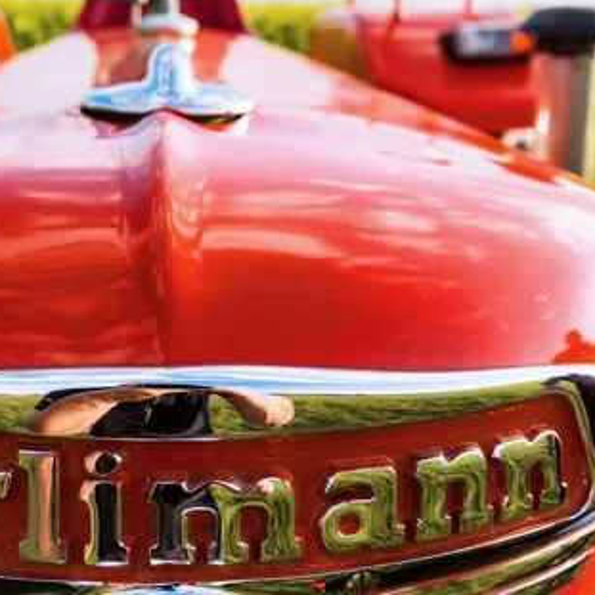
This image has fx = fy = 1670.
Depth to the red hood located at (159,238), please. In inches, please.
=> 26.8
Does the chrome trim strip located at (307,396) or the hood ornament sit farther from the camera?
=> hood ornament
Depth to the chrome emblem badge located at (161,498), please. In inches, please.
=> 26.2
